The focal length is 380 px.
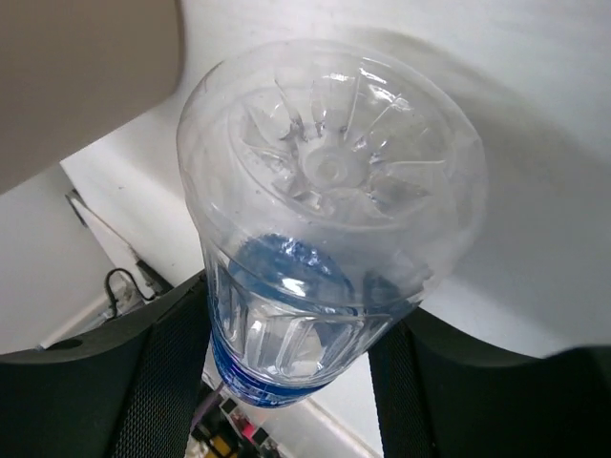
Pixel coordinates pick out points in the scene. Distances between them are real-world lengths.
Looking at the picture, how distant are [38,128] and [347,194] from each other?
12.6 cm

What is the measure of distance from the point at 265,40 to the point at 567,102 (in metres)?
0.107

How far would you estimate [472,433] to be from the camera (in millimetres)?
57

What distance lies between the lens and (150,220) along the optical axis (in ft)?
1.401

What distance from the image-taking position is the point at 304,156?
135mm

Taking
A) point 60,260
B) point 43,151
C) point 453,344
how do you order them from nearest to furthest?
point 453,344 → point 43,151 → point 60,260

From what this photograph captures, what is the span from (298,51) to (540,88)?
81mm

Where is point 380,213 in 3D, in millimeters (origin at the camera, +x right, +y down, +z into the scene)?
(26, -8, 133)

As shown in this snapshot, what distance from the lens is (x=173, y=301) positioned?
105mm

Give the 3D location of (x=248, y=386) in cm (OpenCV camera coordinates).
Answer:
(-1.9, 5.0, 12.3)

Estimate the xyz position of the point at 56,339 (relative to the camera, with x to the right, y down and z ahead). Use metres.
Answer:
(-0.549, 0.231, 0.816)

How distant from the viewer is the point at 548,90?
0.094 meters

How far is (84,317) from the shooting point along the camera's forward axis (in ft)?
2.761

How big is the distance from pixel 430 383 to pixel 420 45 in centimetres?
9.3

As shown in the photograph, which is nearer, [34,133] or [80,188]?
[34,133]

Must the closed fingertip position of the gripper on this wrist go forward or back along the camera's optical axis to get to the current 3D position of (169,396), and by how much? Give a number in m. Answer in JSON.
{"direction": "back", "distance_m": 0.053}

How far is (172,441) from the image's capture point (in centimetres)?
9.9

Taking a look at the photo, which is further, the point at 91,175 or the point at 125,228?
the point at 125,228

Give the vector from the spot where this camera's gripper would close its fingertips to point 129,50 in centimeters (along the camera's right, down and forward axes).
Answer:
(-6.9, -9.5, 0.9)

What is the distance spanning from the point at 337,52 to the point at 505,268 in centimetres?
9.8

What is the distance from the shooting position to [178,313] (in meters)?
0.102

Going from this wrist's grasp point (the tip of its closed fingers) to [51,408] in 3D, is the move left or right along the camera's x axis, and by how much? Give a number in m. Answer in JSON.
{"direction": "left", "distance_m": 0.032}

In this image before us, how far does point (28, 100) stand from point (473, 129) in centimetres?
15.6

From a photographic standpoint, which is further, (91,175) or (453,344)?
(91,175)

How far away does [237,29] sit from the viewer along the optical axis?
0.505ft

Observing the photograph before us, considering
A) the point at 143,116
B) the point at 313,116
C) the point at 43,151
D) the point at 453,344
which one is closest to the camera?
the point at 453,344

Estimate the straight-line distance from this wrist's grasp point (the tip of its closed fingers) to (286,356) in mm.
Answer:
41
